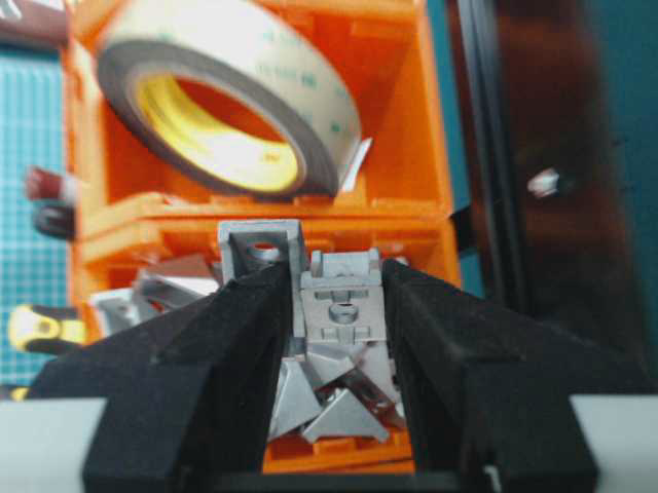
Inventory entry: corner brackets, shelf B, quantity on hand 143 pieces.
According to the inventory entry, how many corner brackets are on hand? The entry lists 143 pieces on hand.
From this vantage point, how far off is the tape roll @ (230,107)? Round it. Reply in plain English. The estimated depth of the tape roll @ (230,107) from the camera is 13in.
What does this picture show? A black gripper holds a small metal bracket above an orange bin containing more metal pieces, with a roll of tape in another compartment.
Say the depth of the surface at (335,440). Round it. Reply in plain English. Looking through the camera, the surface at (335,440) is about 11in away.
Nearer to camera: the surface at (56,288), or the surface at (531,147)? Reply in plain English. Between the surface at (56,288) and the surface at (531,147), the lens is nearest to the surface at (531,147).
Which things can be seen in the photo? Gripper fingers, metal brackets, orange bins, a tape roll, a gridded mat
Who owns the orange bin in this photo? Can't tell from the photo.
